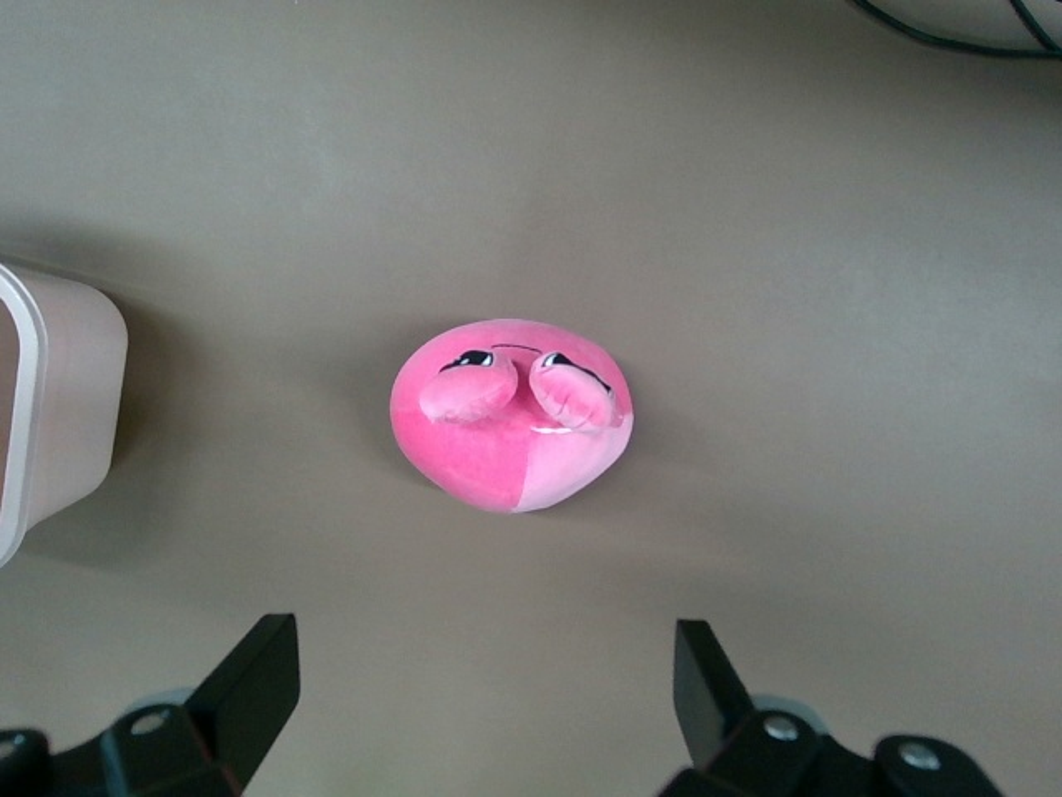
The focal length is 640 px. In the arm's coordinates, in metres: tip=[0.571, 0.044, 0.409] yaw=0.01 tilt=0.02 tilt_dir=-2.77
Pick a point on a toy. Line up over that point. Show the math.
Toy: at (516, 417)
Where the gripper would land: (523, 444)
Gap right in the image: about -0.003 m
Gap up in the image: about 0.019 m
Image right, in the arm's axes = (cos(yaw), sin(yaw)) = (cos(0.01), sin(0.01)) = (1.000, 0.010)
Image up, in the arm's axes = (-sin(yaw), cos(yaw)) = (-0.010, 1.000)
Move = gap right * image right + gap up * image up = -0.003 * (1.000, 0.010) + 0.019 * (-0.010, 1.000) = (-0.003, 0.019) m
Target = tip + move = (0.571, 0.044) + (-0.003, 0.019) = (0.568, 0.063) m
Distance to move = sqrt((-0.003)^2 + 0.019^2) = 0.019 m
Already lined up (within 0.02 m)? 0.019 < 0.02, so yes
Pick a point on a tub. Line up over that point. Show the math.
Tub: at (58, 400)
Where the gripper would land: (523, 444)
Gap right in the image: about -0.335 m
Gap up in the image: about 0.028 m
Image right, in the arm's axes = (cos(yaw), sin(yaw)) = (cos(0.01), sin(0.01)) = (1.000, 0.010)
Image up, in the arm's axes = (-sin(yaw), cos(yaw)) = (-0.010, 1.000)
Move = gap right * image right + gap up * image up = -0.335 * (1.000, 0.010) + 0.028 * (-0.010, 1.000) = (-0.335, 0.025) m
Target = tip + move = (0.571, 0.044) + (-0.335, 0.025) = (0.236, 0.069) m
Distance to move = sqrt((-0.335)^2 + 0.025^2) = 0.336 m
Already lined up (within 0.02 m)? 0.336 >= 0.02, so no
